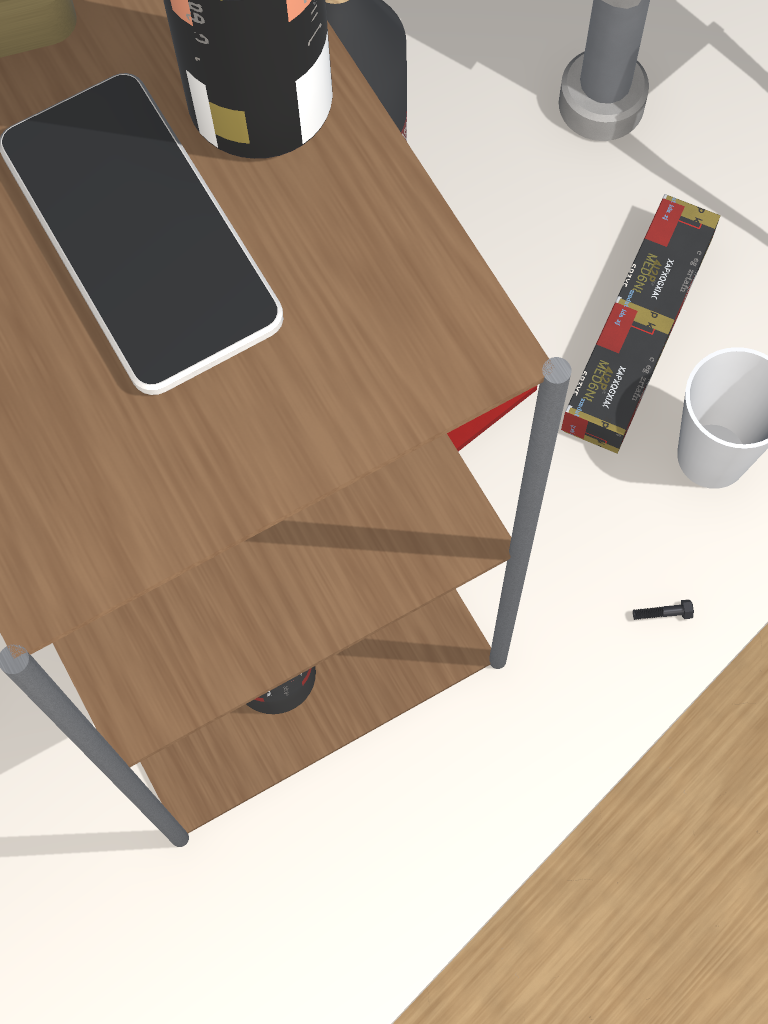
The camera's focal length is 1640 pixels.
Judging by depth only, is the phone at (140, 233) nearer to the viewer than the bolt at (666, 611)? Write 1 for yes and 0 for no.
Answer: 1
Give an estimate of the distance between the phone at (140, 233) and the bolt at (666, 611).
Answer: roughly 0.59 m
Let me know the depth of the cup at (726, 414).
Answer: roughly 1.22 m
